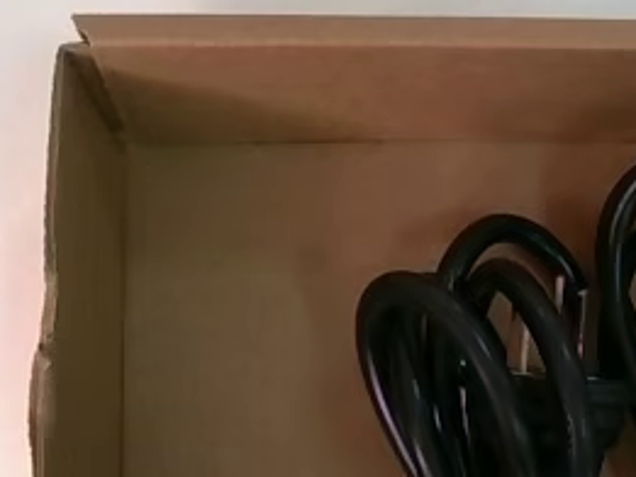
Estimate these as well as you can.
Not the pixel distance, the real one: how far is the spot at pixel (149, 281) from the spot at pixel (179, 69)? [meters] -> 0.053 m.
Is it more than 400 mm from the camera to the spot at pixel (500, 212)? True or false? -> False.
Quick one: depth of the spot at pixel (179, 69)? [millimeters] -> 185 mm.
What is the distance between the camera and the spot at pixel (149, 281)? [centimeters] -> 21.7 cm.
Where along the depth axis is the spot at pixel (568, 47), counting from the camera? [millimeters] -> 176 mm.
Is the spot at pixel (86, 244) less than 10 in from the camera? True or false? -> True.
